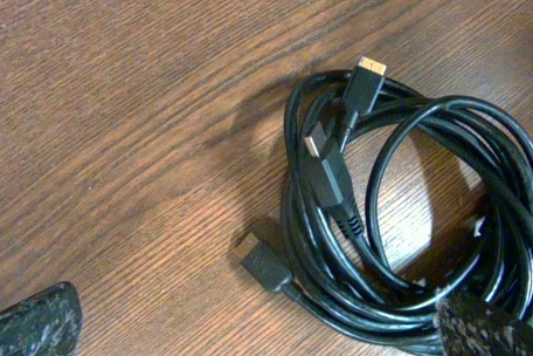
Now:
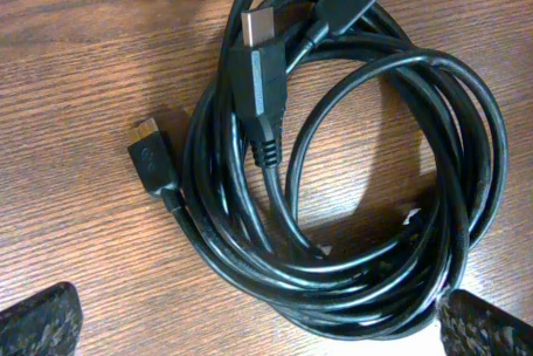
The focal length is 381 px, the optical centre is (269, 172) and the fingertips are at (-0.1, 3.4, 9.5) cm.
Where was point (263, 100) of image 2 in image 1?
[340, 190]
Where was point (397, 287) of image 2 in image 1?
[498, 292]
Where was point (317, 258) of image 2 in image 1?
[418, 293]
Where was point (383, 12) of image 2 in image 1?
[389, 80]
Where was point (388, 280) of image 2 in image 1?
[488, 289]
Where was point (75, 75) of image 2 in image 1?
[181, 222]
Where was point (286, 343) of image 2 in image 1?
out of view
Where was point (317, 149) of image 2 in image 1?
[381, 203]
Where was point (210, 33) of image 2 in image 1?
[267, 149]
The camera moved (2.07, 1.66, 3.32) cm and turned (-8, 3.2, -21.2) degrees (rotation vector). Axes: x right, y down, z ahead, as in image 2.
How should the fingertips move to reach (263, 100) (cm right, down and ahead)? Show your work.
Same point in image 1: (340, 190)
Lens distortion: small
Corrected for the turn = (340, 190) rotated by (8, -3.2, 21.2) degrees = (317, 158)
Disparity in y = 158 - 100 = 58 px
Pixels from centre = 158 - 172 = -14 px
Depth = (focal length · move down - pixels from centre · move ahead) / disparity = (381 · 1.66 - (-14) · 3.32) / 58 = (632.46 - (-46.48)) / 58 = 678.94 / 58 = 11.7 cm
Right of the camera = (x - centre x) · depth / focal length = (263 - 269) · 11.7 / 381 = -0.2 cm
Down from the camera = (y - centre y) · depth / focal length = (100 - 172) · 11.7 / 381 = -2.2 cm
Offset = (right, down, depth) - fingertips = (-0.2, -2.2, 11.7) - (-0.1, 3.4, 9.5) = (-0.1, -5.6, 2.2) cm
Would the fingertips close on that exact spot? no
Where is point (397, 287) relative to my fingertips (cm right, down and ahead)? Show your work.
Same point in image 1: (498, 292)
Lens distortion: small
Corrected for the turn = (498, 292) rotated by (8, -3.2, 21.2) degrees = (416, 299)
Disparity in x = 416 - 397 = 19 px
Pixels from centre = 416 - 269 = 147 px
Depth = (focal length · move right - pixels from centre · move ahead) / disparity = (381 · 2.07 - 147 · 3.32) / 19 = (788.67 - 488.04) / 19 = 300.63 / 19 = 15.8 cm
Right of the camera = (x - centre x) · depth / focal length = (397 - 269) · 15.8 / 381 = 5.3 cm
Down from the camera = (y - centre y) · depth / focal length = (287 - 172) · 15.8 / 381 = 4.8 cm
Offset = (right, down, depth) - fingertips = (5.3, 4.8, 15.8) - (-0.1, 3.4, 9.5) = (5.4, 1.4, 6.3) cm
Would the fingertips close on that exact spot? no
